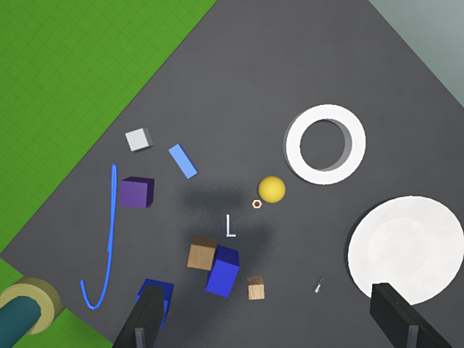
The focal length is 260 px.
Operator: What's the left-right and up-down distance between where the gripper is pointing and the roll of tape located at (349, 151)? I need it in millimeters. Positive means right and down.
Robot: (158, -20)
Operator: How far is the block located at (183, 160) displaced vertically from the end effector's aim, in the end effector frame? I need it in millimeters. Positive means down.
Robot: -7
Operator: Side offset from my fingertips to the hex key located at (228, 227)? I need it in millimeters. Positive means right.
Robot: -18
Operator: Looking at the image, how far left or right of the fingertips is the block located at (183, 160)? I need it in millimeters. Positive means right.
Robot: -83
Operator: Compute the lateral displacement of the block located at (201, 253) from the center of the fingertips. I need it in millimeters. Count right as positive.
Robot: -57
